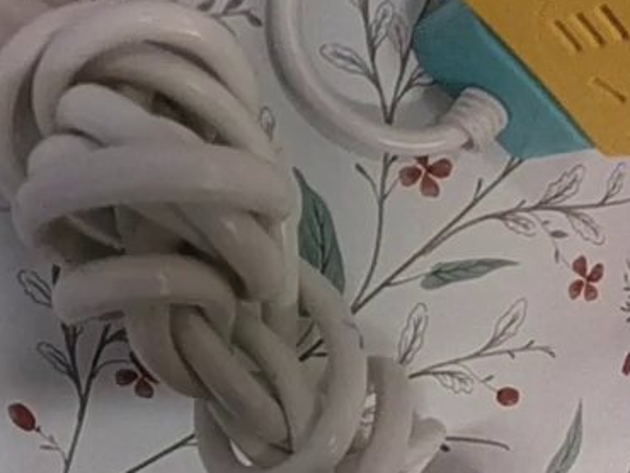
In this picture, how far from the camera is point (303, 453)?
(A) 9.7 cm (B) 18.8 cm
A
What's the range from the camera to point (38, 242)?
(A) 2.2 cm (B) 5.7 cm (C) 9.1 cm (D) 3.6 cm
C
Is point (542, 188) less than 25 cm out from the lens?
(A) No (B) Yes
B
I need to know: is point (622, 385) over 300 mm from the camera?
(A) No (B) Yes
A
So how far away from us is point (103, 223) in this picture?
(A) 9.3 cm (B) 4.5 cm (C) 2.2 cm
A
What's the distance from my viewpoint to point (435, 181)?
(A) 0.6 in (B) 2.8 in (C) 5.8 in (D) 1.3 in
C
